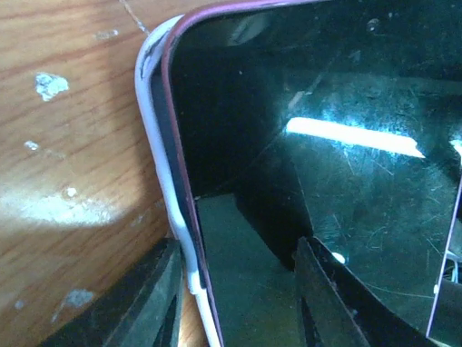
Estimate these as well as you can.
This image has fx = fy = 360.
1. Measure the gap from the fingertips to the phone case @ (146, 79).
roughly 0.053 metres
